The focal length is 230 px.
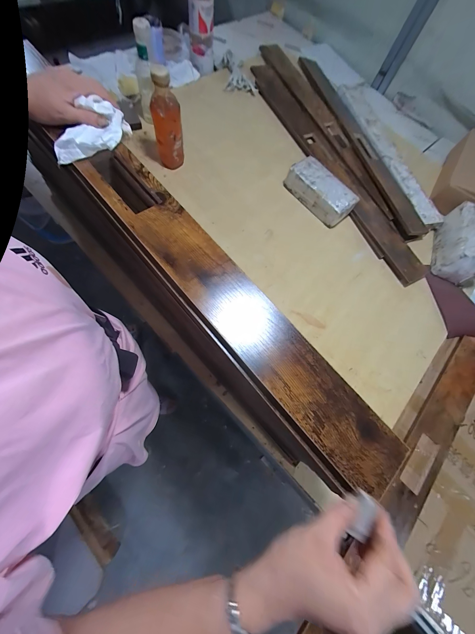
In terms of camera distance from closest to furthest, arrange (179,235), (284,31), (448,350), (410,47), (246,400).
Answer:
(179,235) < (246,400) < (448,350) < (410,47) < (284,31)

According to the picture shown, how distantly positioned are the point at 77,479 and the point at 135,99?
39.40 inches

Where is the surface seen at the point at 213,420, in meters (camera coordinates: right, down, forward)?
(-0.126, 0.541, 1.213)

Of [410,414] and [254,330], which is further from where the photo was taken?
[410,414]

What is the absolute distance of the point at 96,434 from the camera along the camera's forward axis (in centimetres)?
24.8

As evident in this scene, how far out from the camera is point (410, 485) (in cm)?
48.2

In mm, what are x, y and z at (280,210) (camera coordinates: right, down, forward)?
(129, -321, 694)

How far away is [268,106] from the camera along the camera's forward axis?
852mm

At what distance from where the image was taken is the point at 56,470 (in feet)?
0.673

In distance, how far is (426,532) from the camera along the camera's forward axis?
0.464 meters

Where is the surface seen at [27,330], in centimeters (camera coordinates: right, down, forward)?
(-19.1, 1.2, 21.0)

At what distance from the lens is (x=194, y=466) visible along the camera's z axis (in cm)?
112.6

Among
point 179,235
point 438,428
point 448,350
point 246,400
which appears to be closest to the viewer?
point 179,235

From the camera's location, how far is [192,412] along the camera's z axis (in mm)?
1218

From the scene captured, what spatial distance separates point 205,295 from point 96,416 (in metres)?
0.183

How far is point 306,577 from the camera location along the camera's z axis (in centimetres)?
19.2

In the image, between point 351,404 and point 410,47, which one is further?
point 410,47

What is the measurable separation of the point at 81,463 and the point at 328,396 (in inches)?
10.98

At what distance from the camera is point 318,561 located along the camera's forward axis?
197mm

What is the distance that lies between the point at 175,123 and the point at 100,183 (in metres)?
0.364

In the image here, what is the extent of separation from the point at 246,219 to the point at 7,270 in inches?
22.94

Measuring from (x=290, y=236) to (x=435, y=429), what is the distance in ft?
1.935

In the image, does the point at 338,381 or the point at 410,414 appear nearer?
the point at 338,381
